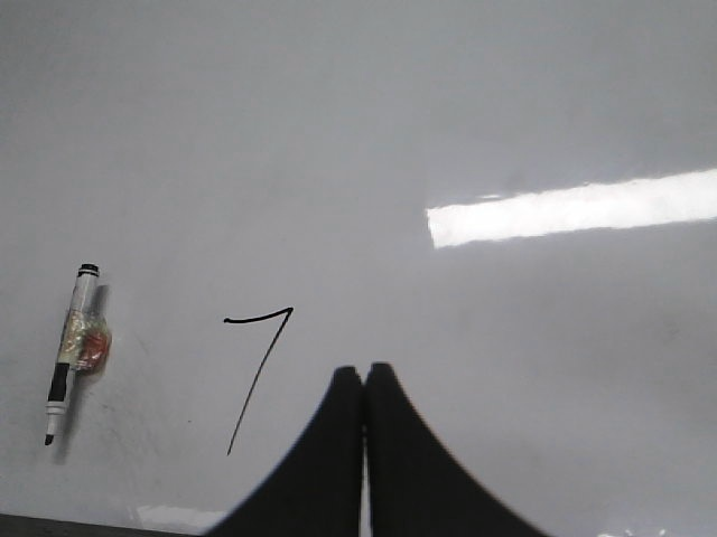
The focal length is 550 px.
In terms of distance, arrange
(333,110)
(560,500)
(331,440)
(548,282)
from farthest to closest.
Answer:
(333,110) → (548,282) → (560,500) → (331,440)

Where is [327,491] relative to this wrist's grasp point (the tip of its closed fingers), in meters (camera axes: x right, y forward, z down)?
(-0.005, -0.047, -0.002)

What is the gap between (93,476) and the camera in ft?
1.31

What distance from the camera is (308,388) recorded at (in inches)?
14.66

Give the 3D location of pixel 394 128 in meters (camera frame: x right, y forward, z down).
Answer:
(0.025, 0.435, -0.102)

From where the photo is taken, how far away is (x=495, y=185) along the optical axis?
38.7cm

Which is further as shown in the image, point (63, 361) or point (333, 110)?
point (333, 110)

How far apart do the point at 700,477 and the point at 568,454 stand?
0.06m

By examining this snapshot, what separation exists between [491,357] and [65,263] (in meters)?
0.38

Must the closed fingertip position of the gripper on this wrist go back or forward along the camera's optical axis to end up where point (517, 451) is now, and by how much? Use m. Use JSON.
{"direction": "forward", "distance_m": 0.199}

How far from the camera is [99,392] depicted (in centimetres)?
42.7

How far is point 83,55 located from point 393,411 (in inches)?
25.49

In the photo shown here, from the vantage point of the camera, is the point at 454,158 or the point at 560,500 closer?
the point at 560,500

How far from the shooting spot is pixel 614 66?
39.2 cm

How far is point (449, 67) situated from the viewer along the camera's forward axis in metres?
0.44

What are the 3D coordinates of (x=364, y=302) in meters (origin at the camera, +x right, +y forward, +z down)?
(0.001, 0.384, 0.032)

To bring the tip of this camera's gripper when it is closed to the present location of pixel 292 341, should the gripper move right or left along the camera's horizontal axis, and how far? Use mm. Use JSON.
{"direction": "left", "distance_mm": 50}

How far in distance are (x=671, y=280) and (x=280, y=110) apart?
0.33m

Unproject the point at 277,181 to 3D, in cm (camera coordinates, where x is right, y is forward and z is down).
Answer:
(-7.1, 45.2, -6.2)

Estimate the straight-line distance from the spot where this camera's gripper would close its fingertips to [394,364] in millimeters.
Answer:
247

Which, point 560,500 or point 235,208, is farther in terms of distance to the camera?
point 235,208

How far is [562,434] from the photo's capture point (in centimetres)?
31.2

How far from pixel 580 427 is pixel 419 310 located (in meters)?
0.12

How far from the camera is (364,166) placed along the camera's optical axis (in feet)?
1.41

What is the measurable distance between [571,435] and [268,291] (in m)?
0.23

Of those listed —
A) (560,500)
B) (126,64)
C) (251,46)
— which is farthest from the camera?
(126,64)

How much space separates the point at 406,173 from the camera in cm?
41.5
